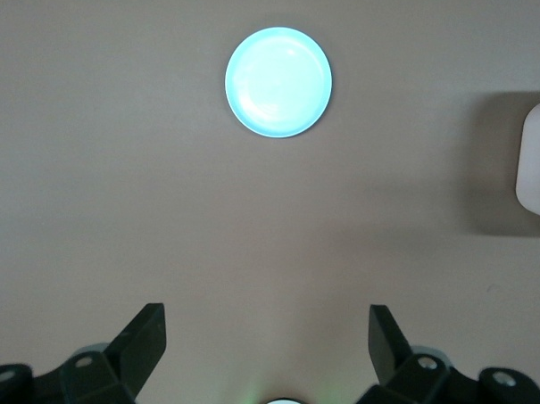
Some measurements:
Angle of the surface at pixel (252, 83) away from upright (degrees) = 89
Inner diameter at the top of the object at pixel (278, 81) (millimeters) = 169
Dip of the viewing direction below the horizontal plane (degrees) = 78
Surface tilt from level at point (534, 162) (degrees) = 82
